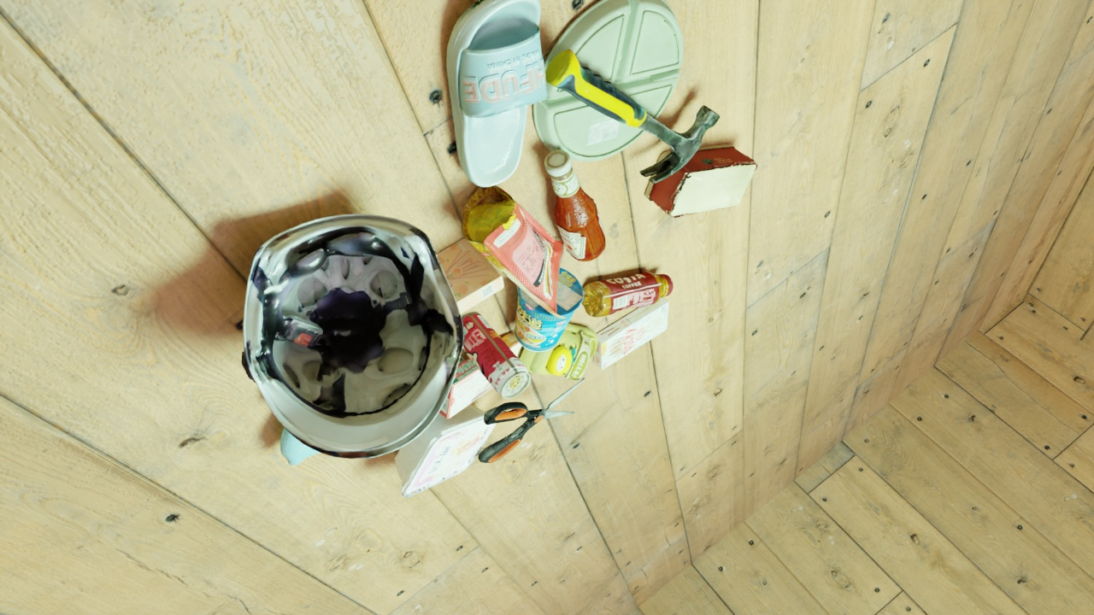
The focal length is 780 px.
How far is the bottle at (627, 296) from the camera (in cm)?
130.5
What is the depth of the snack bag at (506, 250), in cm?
103.5
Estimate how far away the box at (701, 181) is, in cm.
120.7
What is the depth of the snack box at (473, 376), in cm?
120.0
